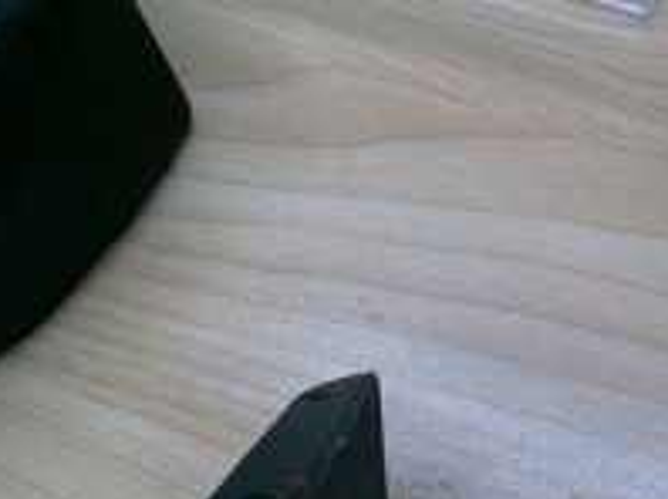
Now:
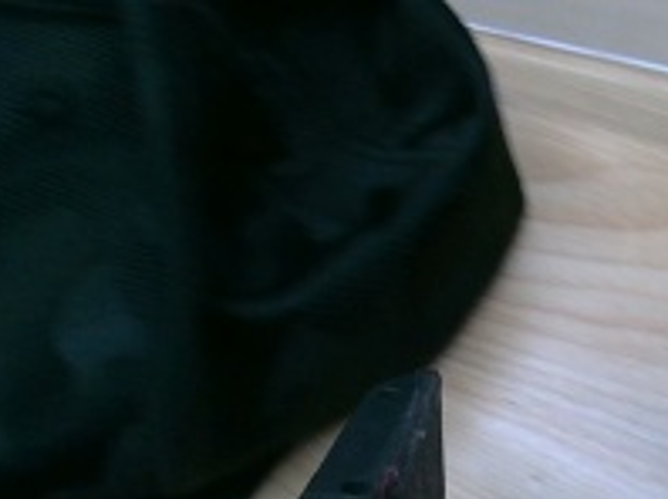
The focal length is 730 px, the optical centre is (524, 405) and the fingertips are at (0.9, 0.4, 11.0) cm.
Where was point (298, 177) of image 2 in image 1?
out of view
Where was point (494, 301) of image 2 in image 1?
[135, 247]
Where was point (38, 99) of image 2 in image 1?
out of view
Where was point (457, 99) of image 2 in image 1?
out of view
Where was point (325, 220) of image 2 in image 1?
out of view
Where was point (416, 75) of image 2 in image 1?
out of view
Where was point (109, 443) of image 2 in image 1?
out of view
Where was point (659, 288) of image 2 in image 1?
[359, 222]
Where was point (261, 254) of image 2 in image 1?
out of view
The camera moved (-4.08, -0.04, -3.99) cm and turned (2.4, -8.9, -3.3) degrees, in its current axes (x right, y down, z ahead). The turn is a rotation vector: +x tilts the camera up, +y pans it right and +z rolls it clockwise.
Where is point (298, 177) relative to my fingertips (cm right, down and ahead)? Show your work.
In image 1: out of view, so can't triangulate
Estimated depth ~ 15.5 cm
Right of the camera = (x - centre x) * depth / focal length = (298 - 524) * 15.5 / 730 = -4.8 cm
Down from the camera = (y - centre y) * depth / focal length = (177 - 405) * 15.5 / 730 = -4.8 cm
Offset = (right, down, depth) - fingertips = (-4.8, -4.8, 15.5) - (0.9, 0.4, 11.0) = (-5.7, -5.2, 4.5) cm
Between the fingers? no
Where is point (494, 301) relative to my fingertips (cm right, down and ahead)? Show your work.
In image 1: (135, 247)
Lens distortion: small
Corrected for the turn = (135, 247) rotated by (-2.4, 8.9, 3.3) degrees = (281, 271)
Shift in x = 281 - 494 = -213 px
Pixels from centre = 281 - 524 = -243 px
Depth = (focal length * move right - pixels from centre * move ahead) / shift = (730 * (-4.08) - (-243) * (-3.99)) / (-213) = (-2978.4 - 969.57) / (-213) = -3947.97 / (-213) = 18.5 cm
Right of the camera = (x - centre x) * depth / focal length = (494 - 524) * 18.5 / 730 = -0.8 cm
Down from the camera = (y - centre y) * depth / focal length = (301 - 405) * 18.5 / 730 = -2.6 cm
Offset = (right, down, depth) - fingertips = (-0.8, -2.6, 18.5) - (0.9, 0.4, 11.0) = (-1.7, -3.0, 7.5) cm
Between the fingers? no
